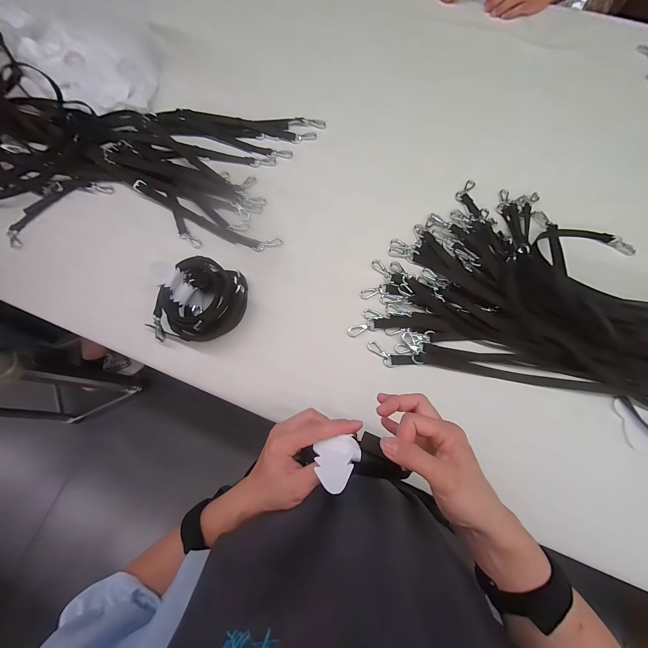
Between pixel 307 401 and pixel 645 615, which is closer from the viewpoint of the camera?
pixel 307 401

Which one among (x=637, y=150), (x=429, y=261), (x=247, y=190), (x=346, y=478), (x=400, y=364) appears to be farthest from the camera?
(x=637, y=150)

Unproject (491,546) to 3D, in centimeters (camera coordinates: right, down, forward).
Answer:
(14.0, 18.6, 23.6)

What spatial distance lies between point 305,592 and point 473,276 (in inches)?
19.17

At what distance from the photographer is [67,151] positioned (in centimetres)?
61.3

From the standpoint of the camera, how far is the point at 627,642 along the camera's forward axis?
3.854 ft

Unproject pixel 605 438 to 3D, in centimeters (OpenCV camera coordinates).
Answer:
(46.8, 19.0, 47.0)

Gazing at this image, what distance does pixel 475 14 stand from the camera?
76.8cm

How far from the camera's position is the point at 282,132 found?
658 mm

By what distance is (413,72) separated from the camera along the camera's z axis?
2.570ft

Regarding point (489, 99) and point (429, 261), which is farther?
point (489, 99)

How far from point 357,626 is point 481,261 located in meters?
0.527

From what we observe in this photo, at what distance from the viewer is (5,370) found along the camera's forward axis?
79.9 cm

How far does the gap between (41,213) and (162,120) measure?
1.098ft

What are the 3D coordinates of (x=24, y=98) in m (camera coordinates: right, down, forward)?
(-0.724, -0.547, 0.684)

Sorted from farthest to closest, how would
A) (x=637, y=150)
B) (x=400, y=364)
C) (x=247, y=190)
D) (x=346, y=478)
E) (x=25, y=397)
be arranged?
1. (x=25, y=397)
2. (x=637, y=150)
3. (x=247, y=190)
4. (x=400, y=364)
5. (x=346, y=478)

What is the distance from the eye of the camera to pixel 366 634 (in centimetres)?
20.0

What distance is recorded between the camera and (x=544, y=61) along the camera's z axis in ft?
2.418

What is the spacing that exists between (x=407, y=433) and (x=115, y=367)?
1.339 meters

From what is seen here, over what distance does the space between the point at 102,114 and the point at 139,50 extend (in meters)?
0.236

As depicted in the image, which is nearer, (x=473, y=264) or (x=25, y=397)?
(x=473, y=264)

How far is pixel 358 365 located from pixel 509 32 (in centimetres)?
98.8

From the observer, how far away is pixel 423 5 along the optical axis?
0.785 metres
